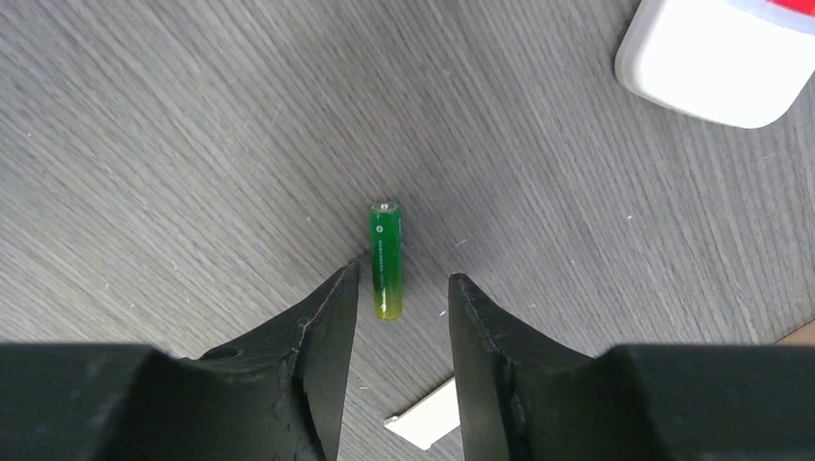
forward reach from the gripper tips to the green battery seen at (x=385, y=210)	0.9 cm
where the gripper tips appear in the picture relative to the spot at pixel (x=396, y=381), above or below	above
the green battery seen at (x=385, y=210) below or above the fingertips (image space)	above
